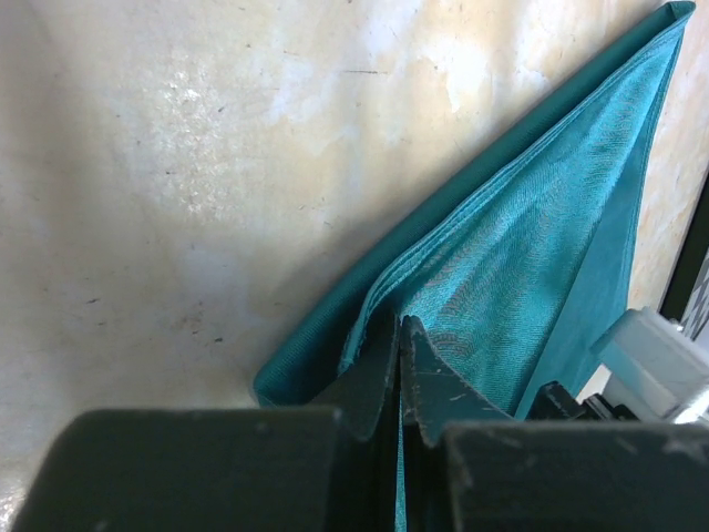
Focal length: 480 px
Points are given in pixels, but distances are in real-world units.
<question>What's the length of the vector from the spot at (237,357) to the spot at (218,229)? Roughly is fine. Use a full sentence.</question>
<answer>The segment joining the spot at (237,357) and the spot at (218,229) has a length of 33 mm.</answer>
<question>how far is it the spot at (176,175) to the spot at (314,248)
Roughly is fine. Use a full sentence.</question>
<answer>The 3D distance between the spot at (176,175) and the spot at (314,248) comes to 39 mm.</answer>
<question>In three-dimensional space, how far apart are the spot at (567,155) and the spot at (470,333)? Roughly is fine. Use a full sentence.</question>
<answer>The estimated distance from the spot at (470,333) to the spot at (567,155) is 80 mm.</answer>
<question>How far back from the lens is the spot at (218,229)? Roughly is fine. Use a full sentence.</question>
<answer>The estimated depth of the spot at (218,229) from the camera is 102 mm.</answer>
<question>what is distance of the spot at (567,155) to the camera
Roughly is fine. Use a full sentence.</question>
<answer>Relative to the camera, the spot at (567,155) sits at a depth of 182 mm.</answer>
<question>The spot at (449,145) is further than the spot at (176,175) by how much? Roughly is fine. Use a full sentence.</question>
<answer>Subtracting the depth of the spot at (176,175) from that of the spot at (449,145) gives 50 mm.</answer>
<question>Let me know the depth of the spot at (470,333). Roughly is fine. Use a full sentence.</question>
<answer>The photo places the spot at (470,333) at a depth of 181 mm.</answer>
